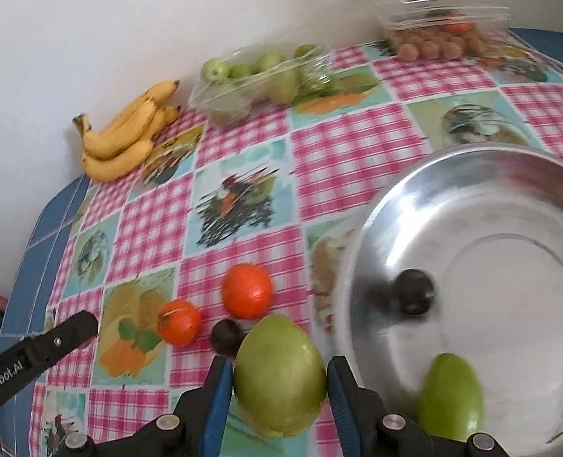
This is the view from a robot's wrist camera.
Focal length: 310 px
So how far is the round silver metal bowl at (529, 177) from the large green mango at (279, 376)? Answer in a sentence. The distance separating the round silver metal bowl at (529, 177) and the large green mango at (279, 376) is roughly 0.222 m.
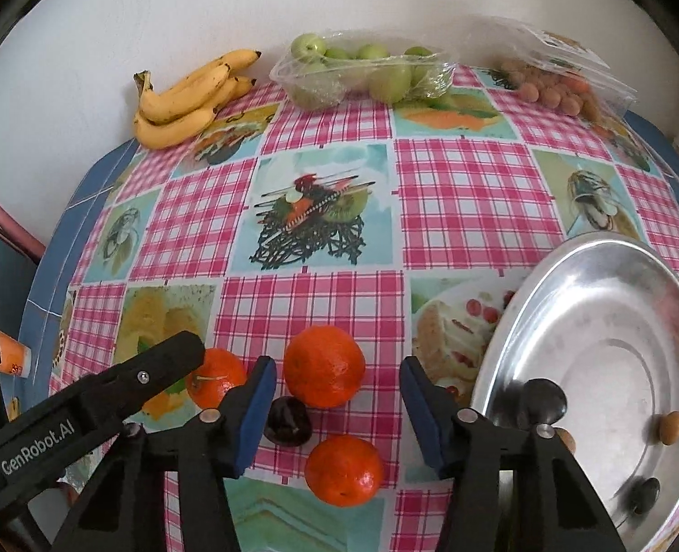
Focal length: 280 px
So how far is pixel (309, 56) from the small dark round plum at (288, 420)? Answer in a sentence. The distance separating pixel (309, 56) and the small dark round plum at (288, 420) is roughly 0.340 m.
